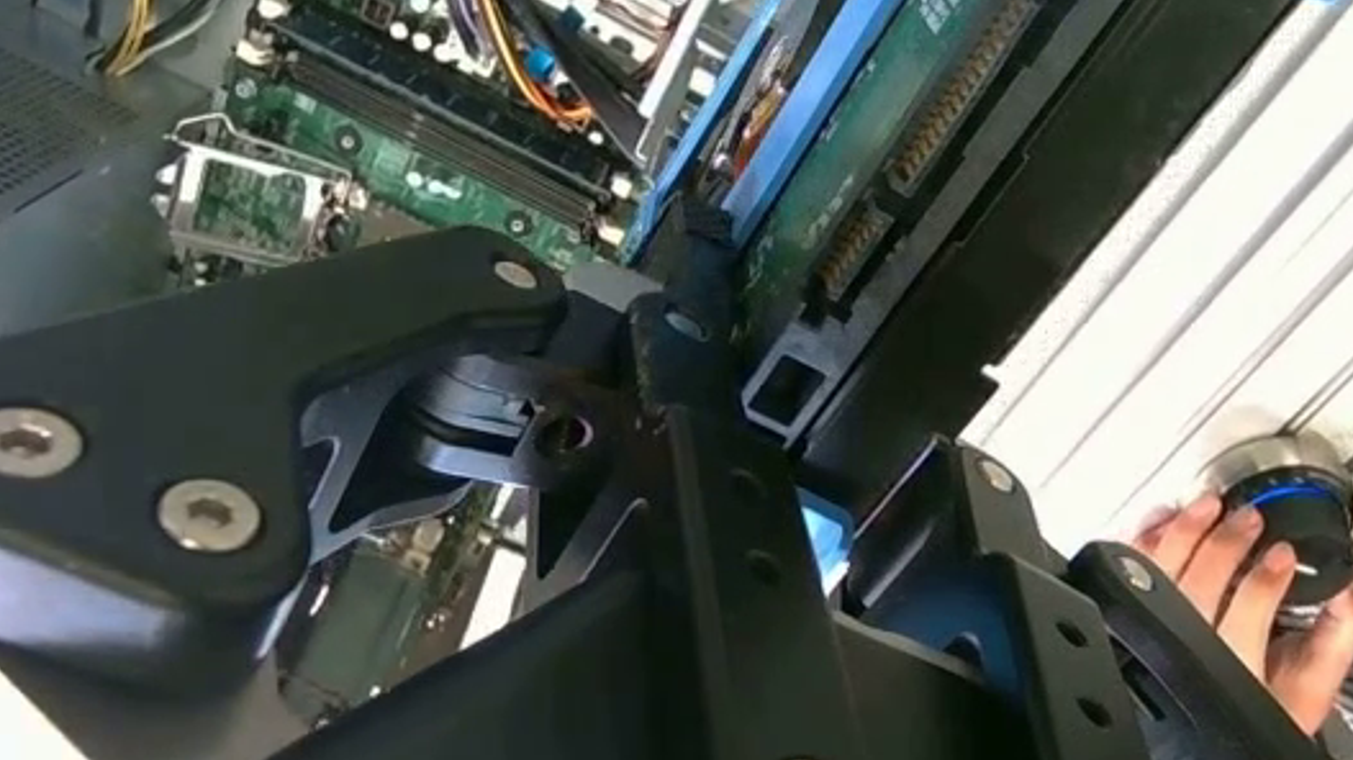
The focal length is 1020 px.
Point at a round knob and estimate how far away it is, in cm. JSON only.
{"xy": [1292, 478], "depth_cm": 45.5}
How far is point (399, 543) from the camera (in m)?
0.48
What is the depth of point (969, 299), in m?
0.13
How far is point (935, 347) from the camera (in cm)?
13.0
